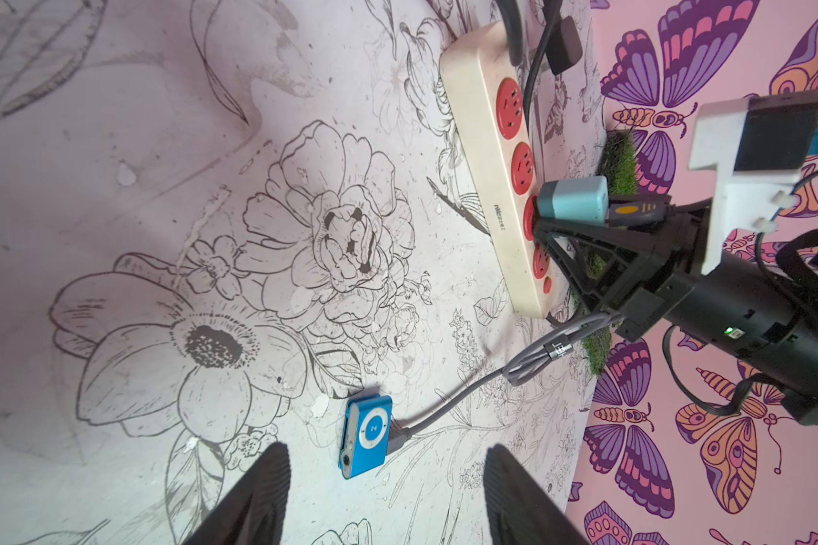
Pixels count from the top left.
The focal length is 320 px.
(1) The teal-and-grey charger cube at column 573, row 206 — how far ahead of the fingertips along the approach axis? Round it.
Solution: It's 19 cm.
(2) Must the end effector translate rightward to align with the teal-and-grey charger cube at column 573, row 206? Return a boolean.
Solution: True
